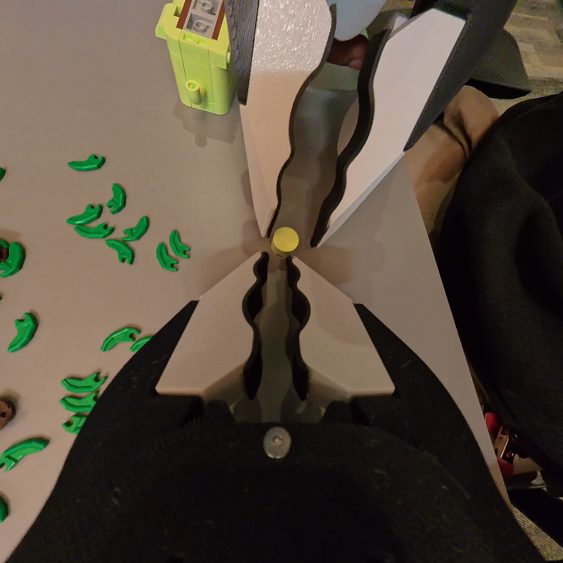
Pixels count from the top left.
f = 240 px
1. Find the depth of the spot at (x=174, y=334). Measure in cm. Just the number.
8.1
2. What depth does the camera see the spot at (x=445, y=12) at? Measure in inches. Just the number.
3.1
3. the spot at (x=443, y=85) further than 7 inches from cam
No.
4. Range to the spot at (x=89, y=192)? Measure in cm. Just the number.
14.2
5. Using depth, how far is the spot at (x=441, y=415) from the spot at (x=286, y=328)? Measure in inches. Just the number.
3.8
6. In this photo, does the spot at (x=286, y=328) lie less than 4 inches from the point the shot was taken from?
No.
